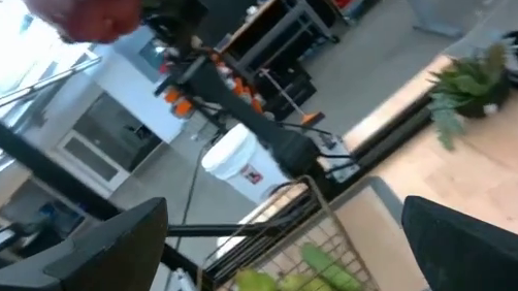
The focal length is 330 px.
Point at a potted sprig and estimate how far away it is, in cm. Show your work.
Position in the image: (470, 92)
Opposite edges: (449, 66), (490, 113)
Size in pixels = sqrt((490 - 449)^2 + (113 - 66)^2) = 62 px
Physical size: about 10.2 cm
Depth = focal length * physical size / size in pixels = 330 * 10.2 / 62 = 54.3 cm
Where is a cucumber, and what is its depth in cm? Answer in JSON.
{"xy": [334, 273], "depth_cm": 51.4}
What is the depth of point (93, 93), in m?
4.82
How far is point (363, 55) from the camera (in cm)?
330.9
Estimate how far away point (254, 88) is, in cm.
378.6
